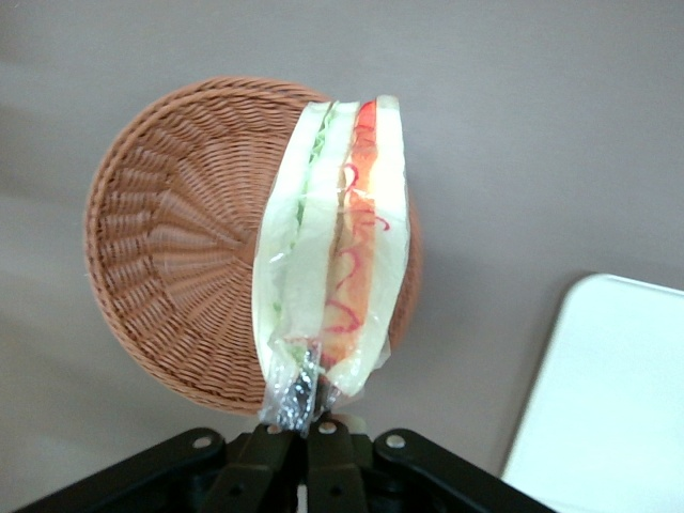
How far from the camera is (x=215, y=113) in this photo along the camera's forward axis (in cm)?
34.6

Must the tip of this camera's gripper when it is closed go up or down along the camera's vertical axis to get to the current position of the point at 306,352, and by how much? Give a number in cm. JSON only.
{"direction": "up", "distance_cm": 2.4}

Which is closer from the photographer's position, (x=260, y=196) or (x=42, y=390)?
(x=260, y=196)

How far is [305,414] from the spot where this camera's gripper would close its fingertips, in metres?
0.043

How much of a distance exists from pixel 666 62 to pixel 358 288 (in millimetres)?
379

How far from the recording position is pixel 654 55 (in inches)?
13.54

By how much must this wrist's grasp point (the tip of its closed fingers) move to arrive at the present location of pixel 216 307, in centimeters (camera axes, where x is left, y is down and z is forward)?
(11.4, -0.8, 24.3)

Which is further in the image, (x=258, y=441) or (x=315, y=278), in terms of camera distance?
(x=315, y=278)

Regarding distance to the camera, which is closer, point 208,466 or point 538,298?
point 208,466

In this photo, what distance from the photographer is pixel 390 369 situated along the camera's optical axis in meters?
0.419

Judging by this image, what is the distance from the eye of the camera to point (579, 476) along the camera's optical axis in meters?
0.424

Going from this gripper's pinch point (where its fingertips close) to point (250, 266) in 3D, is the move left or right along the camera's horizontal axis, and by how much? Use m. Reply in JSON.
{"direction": "left", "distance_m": 0.078}

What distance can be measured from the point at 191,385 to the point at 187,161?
0.680ft

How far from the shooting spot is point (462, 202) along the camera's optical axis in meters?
0.380

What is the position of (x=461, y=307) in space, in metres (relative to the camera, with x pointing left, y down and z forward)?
(-0.112, 0.044, 0.401)

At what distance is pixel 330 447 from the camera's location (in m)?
0.107

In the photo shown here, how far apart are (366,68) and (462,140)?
0.348 feet

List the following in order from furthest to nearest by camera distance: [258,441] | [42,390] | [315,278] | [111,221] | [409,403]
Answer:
[42,390], [409,403], [111,221], [315,278], [258,441]

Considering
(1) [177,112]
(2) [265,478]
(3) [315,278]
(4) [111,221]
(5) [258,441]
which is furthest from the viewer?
(4) [111,221]

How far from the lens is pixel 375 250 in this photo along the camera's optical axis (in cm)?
13.5

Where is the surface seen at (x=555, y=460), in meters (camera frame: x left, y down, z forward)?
(-0.216, 0.203, 0.423)

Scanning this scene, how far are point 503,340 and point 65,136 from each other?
469 mm

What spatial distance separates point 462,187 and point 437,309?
0.118m

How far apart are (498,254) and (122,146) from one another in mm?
341

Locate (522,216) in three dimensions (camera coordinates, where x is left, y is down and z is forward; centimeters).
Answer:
(-16.2, -4.2, 37.9)

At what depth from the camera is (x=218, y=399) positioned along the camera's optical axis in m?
0.381

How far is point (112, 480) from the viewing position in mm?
94
